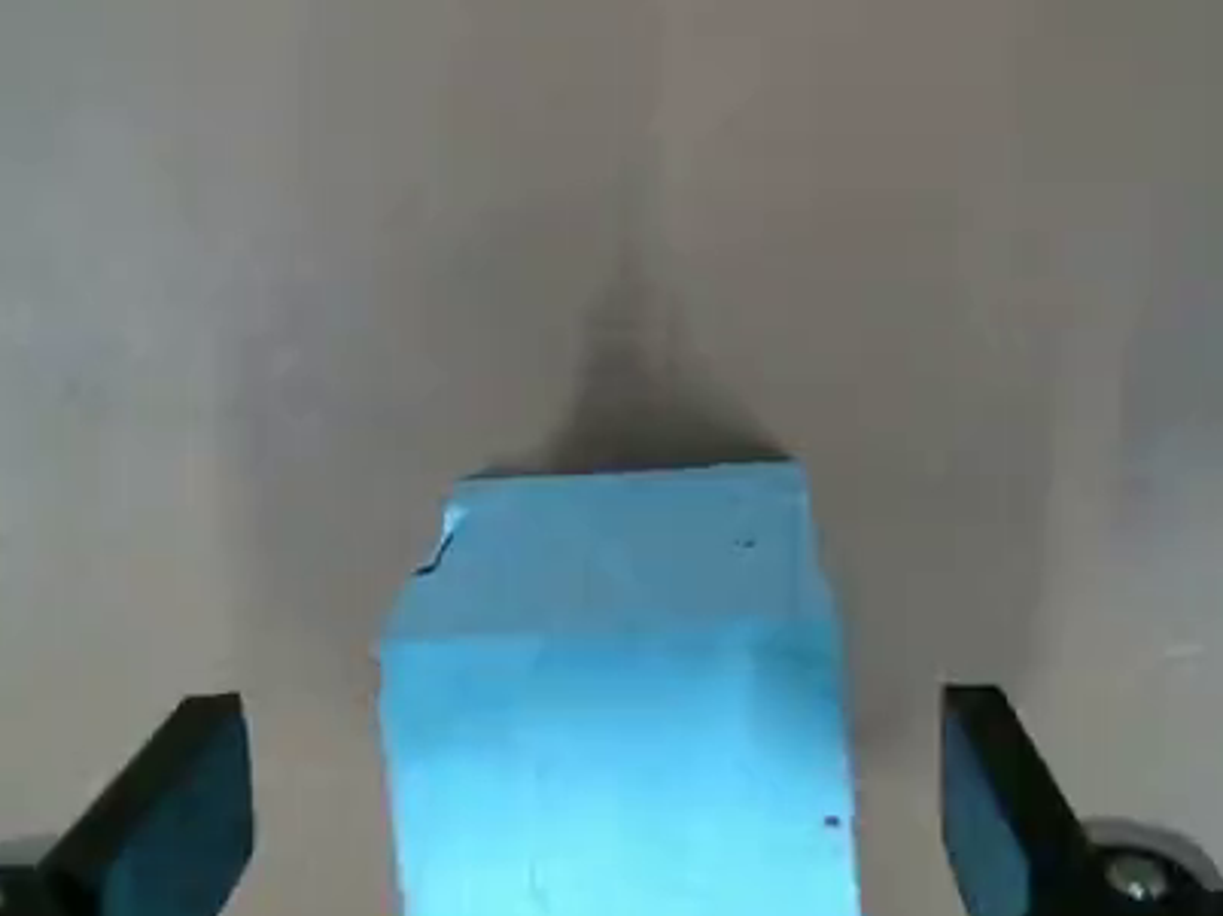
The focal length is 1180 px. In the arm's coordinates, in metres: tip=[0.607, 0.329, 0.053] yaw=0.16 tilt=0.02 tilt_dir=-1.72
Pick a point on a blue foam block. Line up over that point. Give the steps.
Blue foam block: pixel (622, 771)
Where the gripper would land: (605, 697)
Error right in the picture ≈ 0.003 m
Error up in the picture ≈ -0.004 m
Picture right, in the arm's axes = (cos(yaw), sin(yaw)) = (cos(0.16), sin(0.16)) = (0.987, 0.159)
Picture up, in the arm's axes = (-sin(yaw), cos(yaw)) = (-0.159, 0.987)
Move = error right × picture right + error up × picture up = 0.003 × (0.987, 0.159) + (-0.004) × (-0.159, 0.987) = (0.004, -0.003) m
New position = tip + move = (0.607, 0.329) + (0.004, -0.003) = (0.611, 0.326) m
Distance to move = √(0.004² + (-0.003)²) = 0.005 m
Lined up before the move (within 0.02 m)? 0.005 < 0.02, so yes
